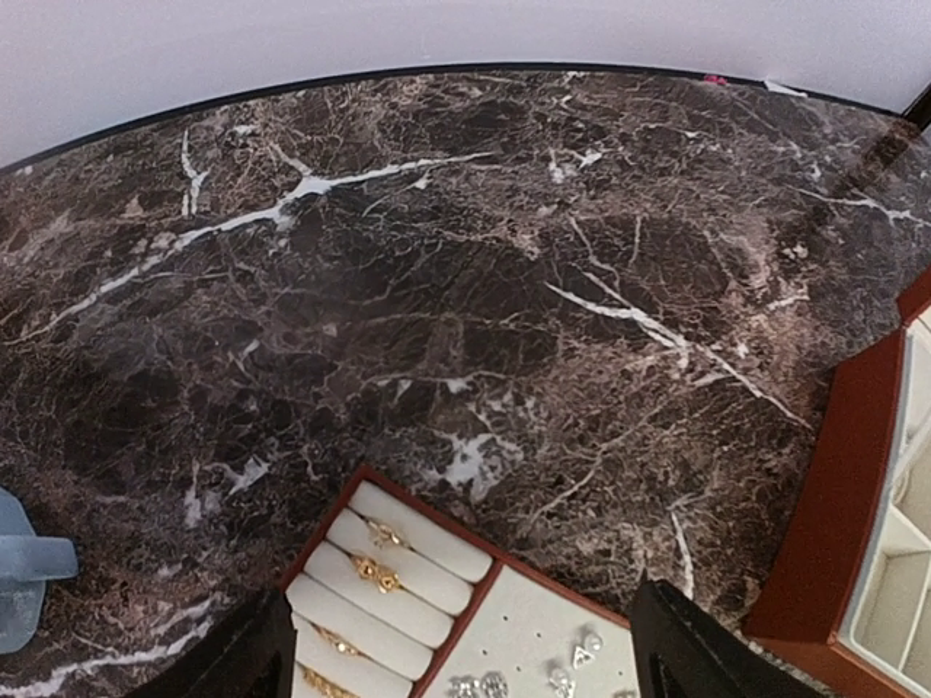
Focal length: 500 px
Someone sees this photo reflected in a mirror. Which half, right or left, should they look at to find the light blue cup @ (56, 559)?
right
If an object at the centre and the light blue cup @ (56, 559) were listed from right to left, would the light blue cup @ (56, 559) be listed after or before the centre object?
after
